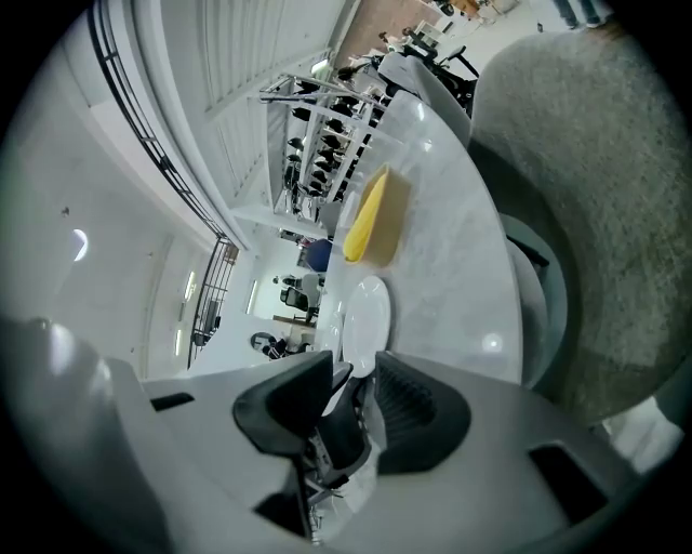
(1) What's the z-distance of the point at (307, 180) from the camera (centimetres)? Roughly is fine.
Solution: approx. 210 centimetres
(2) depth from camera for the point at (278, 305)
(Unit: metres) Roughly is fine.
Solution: approx. 4.66 metres
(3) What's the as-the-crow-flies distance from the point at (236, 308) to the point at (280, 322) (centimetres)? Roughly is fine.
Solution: approx. 196 centimetres
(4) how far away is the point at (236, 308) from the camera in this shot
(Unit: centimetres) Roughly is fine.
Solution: approx. 387 centimetres
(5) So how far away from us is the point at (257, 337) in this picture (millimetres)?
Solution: approx. 2793 millimetres
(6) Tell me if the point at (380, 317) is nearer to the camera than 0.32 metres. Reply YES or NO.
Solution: YES
